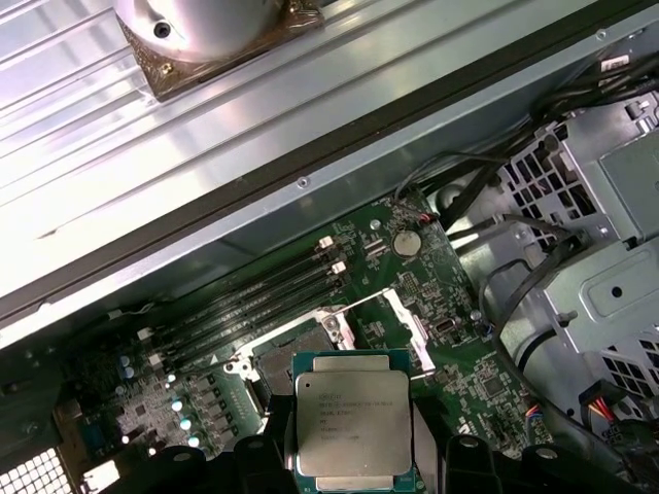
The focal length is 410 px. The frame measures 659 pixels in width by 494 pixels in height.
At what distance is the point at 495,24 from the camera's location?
331 millimetres

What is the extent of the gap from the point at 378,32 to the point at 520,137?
14.8 cm

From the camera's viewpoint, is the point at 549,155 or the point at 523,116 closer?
the point at 549,155

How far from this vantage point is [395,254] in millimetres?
309

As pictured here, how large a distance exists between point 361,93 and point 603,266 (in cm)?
21.5

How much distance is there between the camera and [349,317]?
30.6cm

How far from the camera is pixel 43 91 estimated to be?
0.342 m

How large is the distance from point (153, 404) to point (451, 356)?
0.740ft

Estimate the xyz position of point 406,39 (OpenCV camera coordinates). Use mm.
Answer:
(63, -176, 333)

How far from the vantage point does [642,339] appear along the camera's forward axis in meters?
0.249

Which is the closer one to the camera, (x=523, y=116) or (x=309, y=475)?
(x=309, y=475)

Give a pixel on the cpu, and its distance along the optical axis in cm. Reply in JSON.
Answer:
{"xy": [353, 423], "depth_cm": 14.9}

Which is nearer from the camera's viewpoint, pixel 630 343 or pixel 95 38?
pixel 630 343

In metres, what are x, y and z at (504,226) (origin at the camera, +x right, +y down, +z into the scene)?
(0.139, -0.020, 0.323)

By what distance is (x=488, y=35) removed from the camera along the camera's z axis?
1.084 ft

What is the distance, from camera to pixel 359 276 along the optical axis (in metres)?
0.309

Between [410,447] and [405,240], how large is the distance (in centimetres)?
17.8

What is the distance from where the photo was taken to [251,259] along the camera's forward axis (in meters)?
0.307
